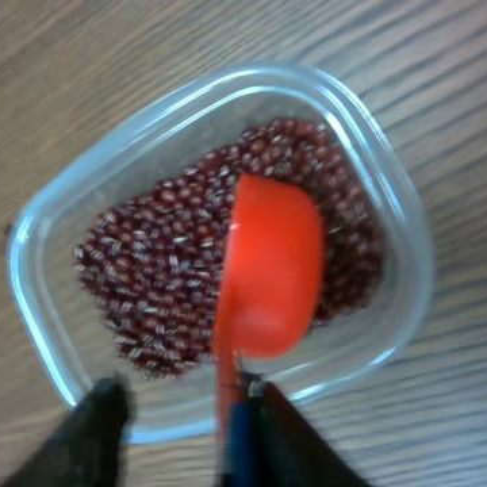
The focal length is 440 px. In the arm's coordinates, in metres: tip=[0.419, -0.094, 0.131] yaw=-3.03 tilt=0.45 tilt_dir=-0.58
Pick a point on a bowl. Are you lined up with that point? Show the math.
Bowl: at (194, 121)
Going straight down, the gripper lands at: (291, 273)
Gap right in the picture ≈ -0.029 m
Gap up in the picture ≈ 0.069 m
Picture right, in the arm's axes = (cos(yaw), sin(yaw)) = (cos(-3.03), sin(-3.03)) = (-0.994, -0.111)
Picture up, in the arm's axes = (-sin(yaw), cos(yaw)) = (0.111, -0.994)
Move = gap right × picture right + gap up × picture up = -0.029 × (-0.994, -0.111) + 0.069 × (0.111, -0.994) = (0.036, -0.065) m
New position = tip + move = (0.419, -0.094) + (0.036, -0.065) = (0.455, -0.159) m
Length of the move = √(0.036² + (-0.065)²) = 0.074 m
Lined up (within 0.02 m)? 0.074 ≥ 0.02, so no
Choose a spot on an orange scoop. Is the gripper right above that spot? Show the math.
Orange scoop: at (275, 254)
Going straight down, the gripper lands at: (291, 273)
Gap right in the picture ≈ 0.008 m (as if seen from straight overhead; perspective puts the point's pixel left of the landing spot)
Gap up in the picture ≈ 0.025 m
Picture right, in the arm's axes = (cos(yaw), sin(yaw)) = (cos(-3.03), sin(-3.03)) = (-0.994, -0.111)
Picture up, in the arm's axes = (-sin(yaw), cos(yaw)) = (0.111, -0.994)
Move = gap right × picture right + gap up × picture up = 0.008 × (-0.994, -0.111) + 0.025 × (0.111, -0.994) = (-0.005, -0.026) m
New position = tip + move = (0.419, -0.094) + (-0.005, -0.026) = (0.414, -0.120) m
Length of the move = √((-0.005)² + (-0.026)²) = 0.026 m
Lined up (within 0.02 m)? 0.026 ≥ 0.02, so no
